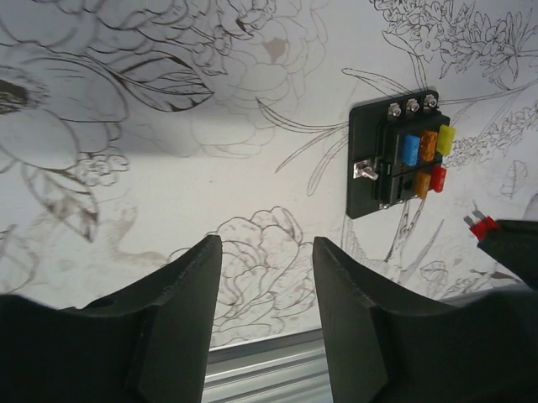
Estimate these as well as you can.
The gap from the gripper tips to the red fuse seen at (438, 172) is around 0.157 meters.
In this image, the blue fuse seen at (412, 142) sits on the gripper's right.
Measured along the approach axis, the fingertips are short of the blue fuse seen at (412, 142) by 0.080 meters.
